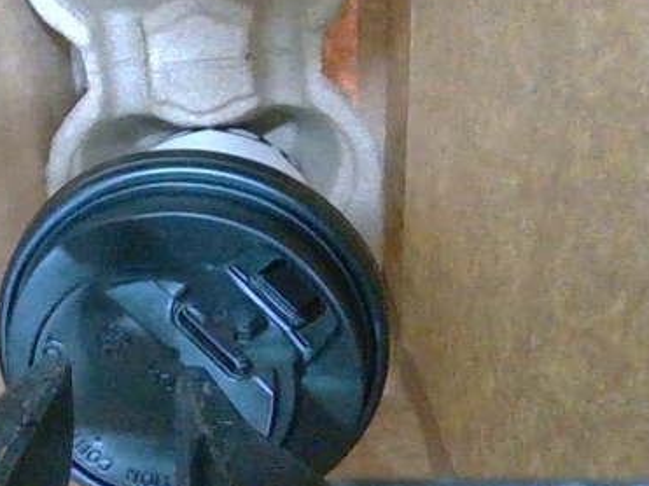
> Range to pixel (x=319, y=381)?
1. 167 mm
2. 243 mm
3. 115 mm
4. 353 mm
1
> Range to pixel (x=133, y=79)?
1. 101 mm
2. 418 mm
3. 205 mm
3
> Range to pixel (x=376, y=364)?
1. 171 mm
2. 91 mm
1
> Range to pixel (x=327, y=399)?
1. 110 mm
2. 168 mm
2
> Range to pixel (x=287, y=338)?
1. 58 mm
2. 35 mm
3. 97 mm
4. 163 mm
4
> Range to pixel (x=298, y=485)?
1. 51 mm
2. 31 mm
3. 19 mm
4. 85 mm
4
